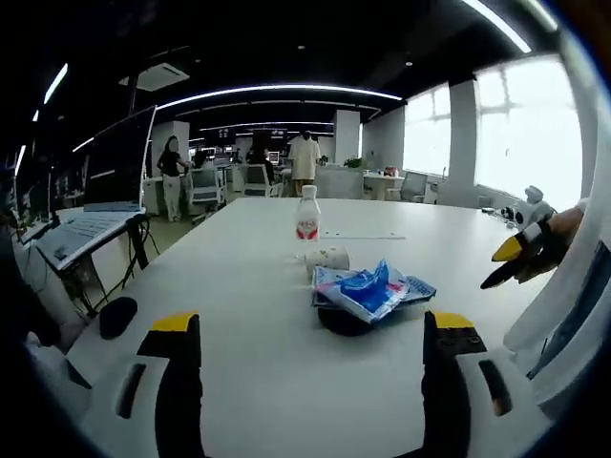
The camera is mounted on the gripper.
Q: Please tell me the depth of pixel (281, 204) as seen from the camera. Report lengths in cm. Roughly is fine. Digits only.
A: 101
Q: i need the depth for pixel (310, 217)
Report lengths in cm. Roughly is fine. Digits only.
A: 42
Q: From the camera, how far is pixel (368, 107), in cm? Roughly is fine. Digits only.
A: 486
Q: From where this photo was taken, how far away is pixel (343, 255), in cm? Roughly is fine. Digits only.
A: 38
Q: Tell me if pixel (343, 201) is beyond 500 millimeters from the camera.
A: Yep
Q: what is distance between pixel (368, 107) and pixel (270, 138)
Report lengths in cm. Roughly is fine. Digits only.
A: 341
